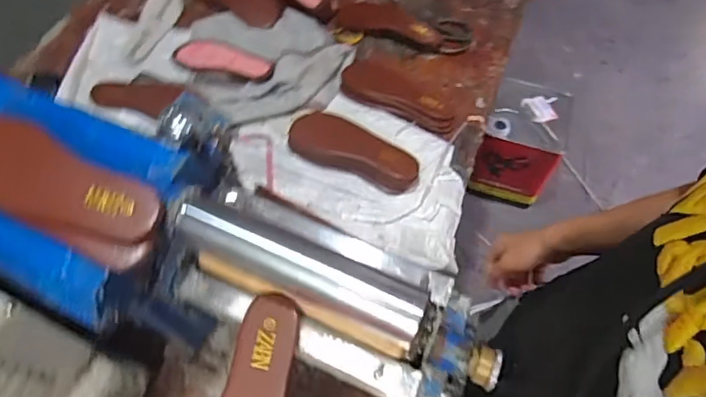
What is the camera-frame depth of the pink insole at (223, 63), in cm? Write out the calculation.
Edge pixels: (174, 53), (273, 68)
Physical size across the view ≈ 19.8 cm
Size in pixels = √((273 − 174)² + (68 − 53)²) = 100 px
Focal length ≈ 520 px
Depth = focal length × physical size / size in pixels = 520 × 19.8 / 100 = 103.0 cm
